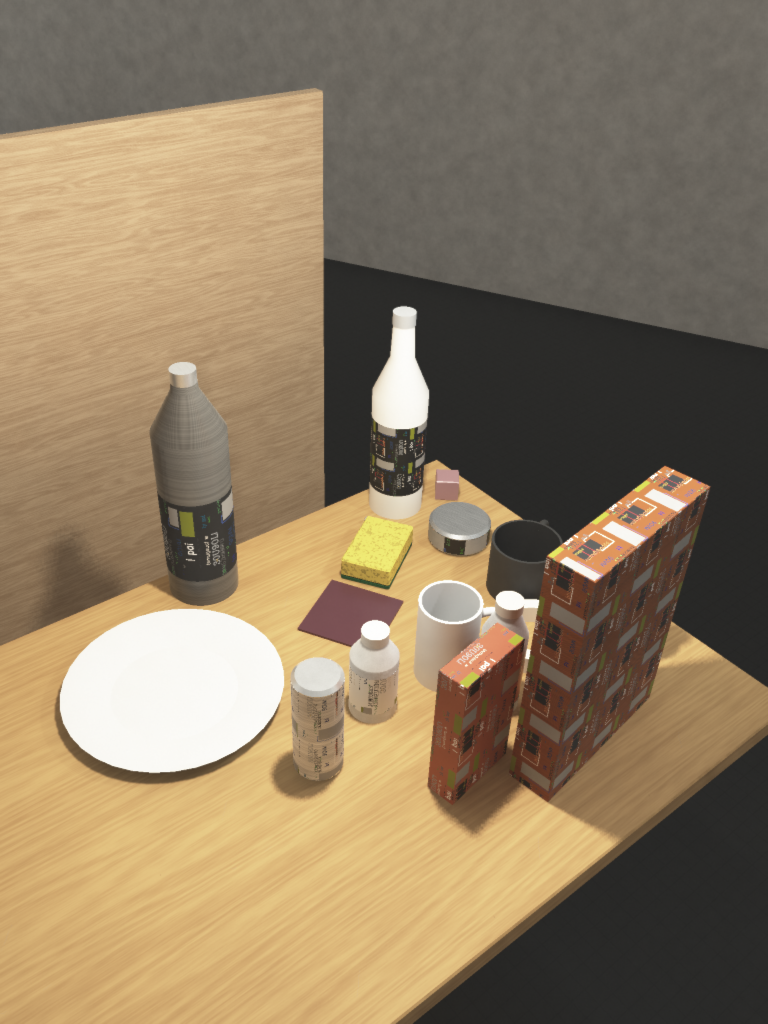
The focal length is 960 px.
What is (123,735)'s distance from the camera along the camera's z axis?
102.4 centimetres

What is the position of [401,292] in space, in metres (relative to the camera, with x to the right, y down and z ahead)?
(0.075, -0.937, 4.087)

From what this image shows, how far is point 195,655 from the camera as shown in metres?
1.127

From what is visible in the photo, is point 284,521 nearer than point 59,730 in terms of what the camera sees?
No

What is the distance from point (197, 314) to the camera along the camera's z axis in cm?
146.0

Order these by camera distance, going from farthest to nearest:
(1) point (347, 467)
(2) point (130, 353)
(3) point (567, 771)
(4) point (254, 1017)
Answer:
(1) point (347, 467)
(2) point (130, 353)
(3) point (567, 771)
(4) point (254, 1017)

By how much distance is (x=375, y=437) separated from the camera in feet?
4.262

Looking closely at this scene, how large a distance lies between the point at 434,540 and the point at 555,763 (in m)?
0.426

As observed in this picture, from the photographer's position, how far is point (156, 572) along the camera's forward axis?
1.667 metres

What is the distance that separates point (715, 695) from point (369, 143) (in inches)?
133.41

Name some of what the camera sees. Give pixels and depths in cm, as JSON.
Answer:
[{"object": "mug", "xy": [521, 547], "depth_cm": 126.6}, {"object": "box", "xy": [603, 627], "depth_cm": 87.0}]

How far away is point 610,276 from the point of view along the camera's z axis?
3.871 metres

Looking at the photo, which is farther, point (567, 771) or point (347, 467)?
point (347, 467)

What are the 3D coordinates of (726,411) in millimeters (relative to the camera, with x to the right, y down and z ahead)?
(1205, -353, 3366)

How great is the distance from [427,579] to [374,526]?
0.104 m

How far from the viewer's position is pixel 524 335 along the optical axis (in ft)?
12.451

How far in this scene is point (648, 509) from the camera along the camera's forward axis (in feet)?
2.921

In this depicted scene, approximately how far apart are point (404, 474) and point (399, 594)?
179mm
